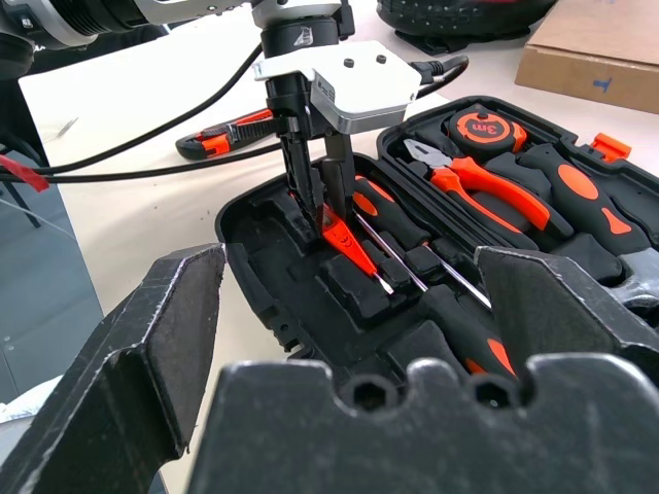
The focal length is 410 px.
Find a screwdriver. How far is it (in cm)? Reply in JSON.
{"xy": [477, 347], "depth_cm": 22.4}
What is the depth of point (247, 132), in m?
0.40
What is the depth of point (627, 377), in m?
0.05
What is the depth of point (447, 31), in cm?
49.4
